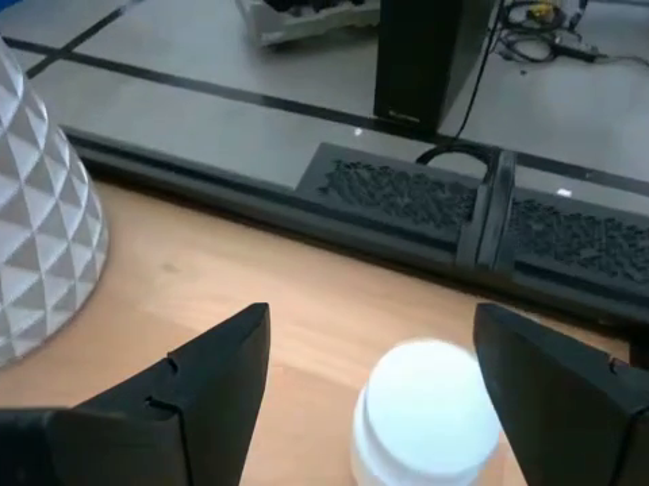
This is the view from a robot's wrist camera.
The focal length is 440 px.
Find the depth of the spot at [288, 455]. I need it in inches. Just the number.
6.8

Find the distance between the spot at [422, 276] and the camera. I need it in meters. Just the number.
0.217

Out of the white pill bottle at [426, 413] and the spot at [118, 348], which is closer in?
white pill bottle at [426, 413]

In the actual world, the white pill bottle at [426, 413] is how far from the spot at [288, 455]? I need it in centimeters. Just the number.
8.3

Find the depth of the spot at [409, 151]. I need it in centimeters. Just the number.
151.0

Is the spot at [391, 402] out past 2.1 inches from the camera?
Yes

